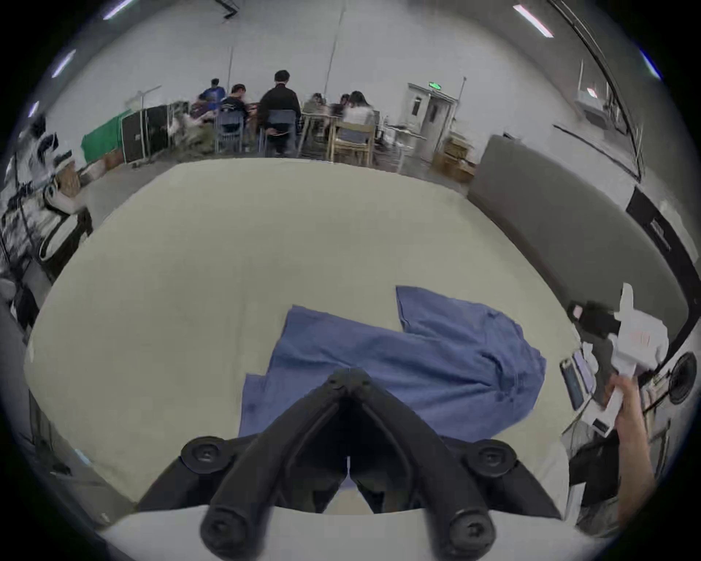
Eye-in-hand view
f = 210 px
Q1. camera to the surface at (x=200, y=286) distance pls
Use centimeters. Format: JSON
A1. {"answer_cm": 35.5}

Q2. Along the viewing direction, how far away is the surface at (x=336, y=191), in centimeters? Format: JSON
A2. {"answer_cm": 79.4}

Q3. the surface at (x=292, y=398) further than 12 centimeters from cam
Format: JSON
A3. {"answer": true}

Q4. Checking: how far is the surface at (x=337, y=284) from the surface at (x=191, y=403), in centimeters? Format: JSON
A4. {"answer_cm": 34.7}

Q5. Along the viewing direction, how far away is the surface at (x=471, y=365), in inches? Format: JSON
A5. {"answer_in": 13.2}

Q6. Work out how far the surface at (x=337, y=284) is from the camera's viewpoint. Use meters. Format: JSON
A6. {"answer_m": 0.433}

